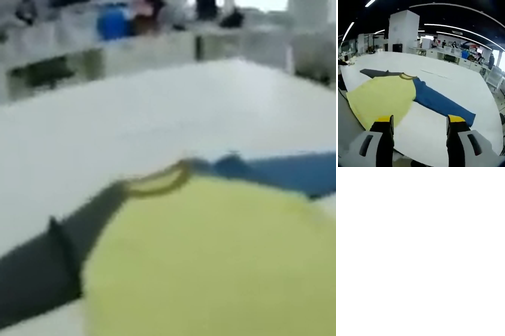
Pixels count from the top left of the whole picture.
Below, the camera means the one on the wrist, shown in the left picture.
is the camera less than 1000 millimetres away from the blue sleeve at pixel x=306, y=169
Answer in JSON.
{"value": true}
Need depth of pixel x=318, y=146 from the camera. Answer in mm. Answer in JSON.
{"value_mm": 610}
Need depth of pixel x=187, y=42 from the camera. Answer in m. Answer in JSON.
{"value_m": 2.606}
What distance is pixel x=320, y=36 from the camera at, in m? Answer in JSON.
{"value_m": 3.083}
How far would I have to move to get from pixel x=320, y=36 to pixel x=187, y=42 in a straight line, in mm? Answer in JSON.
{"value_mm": 1640}
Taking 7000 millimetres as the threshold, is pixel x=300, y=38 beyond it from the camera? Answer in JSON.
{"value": false}
